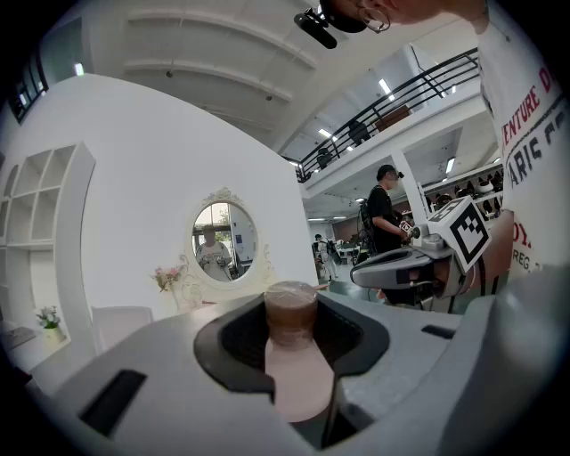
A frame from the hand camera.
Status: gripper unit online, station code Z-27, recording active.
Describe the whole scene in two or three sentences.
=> A wide-angle view looks over a grey and black gripper toward a bright indoor space with white walls and an upper level behind a railing. An ornate oval mirror and white cubby shelves are on the left, while a person in a white printed top leans in at the right. Another person in dark clothes and a cap stands farther back.
How far does pixel (289, 105) lie from the point of view of this shot in millimetres? Reply in plain English.
=> The photo places pixel (289, 105) at a depth of 3663 mm.
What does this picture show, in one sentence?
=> It shows a fisheye view from a gripper in a large white room, with a small brownish container in front of it and people nearby.
Depth check: which is nearer the camera, the point at (291, 306) or pixel (230, 125)? Reply in plain English.
=> Measured from the camera, the closer of the point at (291, 306) and pixel (230, 125) is the point at (291, 306).
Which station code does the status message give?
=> Z-27
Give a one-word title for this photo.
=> Workspace
How far is pixel (230, 125) located from the point at (291, 306) in millimetres? Reply in plain English.
=> distance from pixel (230, 125) to the point at (291, 306) is roughly 1641 mm
Does pixel (197, 142) or pixel (381, 134) sit farther from the camera? Reply in plain English.
=> Between pixel (197, 142) and pixel (381, 134), the more distant from the lens is pixel (381, 134).
